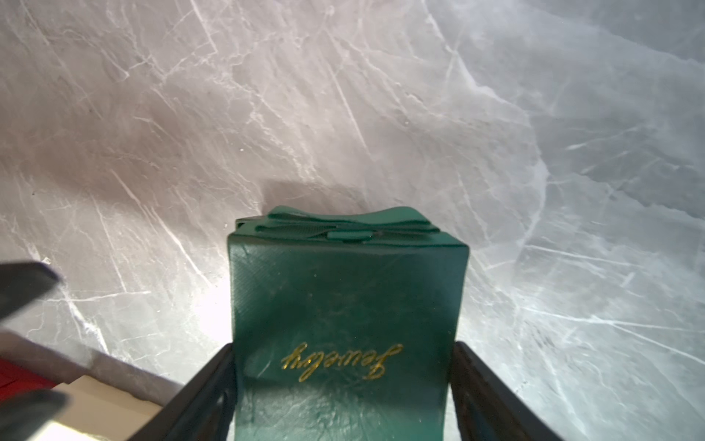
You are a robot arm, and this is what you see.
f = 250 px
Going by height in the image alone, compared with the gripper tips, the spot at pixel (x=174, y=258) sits higher.
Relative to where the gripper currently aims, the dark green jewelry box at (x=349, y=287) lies 0 centimeters to the right and 3 centimeters up.
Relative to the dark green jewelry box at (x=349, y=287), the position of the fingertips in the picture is lower.
